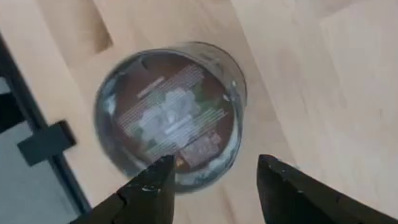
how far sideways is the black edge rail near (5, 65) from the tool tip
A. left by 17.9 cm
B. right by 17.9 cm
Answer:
A
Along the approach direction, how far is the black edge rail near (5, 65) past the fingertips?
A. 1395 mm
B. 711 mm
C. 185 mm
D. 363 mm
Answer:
C
